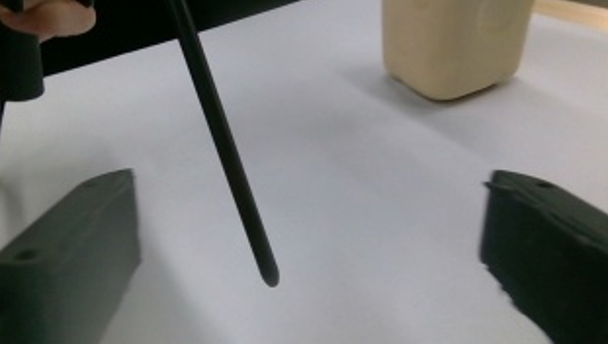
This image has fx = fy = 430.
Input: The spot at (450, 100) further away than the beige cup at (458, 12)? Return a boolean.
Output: True
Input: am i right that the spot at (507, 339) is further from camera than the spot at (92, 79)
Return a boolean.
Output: False
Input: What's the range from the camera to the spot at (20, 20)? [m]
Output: Roughly 0.173 m
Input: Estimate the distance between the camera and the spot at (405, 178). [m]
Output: Roughly 0.259 m
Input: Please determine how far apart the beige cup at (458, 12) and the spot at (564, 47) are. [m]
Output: Roughly 0.147 m
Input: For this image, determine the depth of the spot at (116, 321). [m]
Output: Roughly 0.202 m
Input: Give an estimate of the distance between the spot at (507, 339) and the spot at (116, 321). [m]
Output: Roughly 0.175 m
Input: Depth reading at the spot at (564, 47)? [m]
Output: Roughly 0.362 m
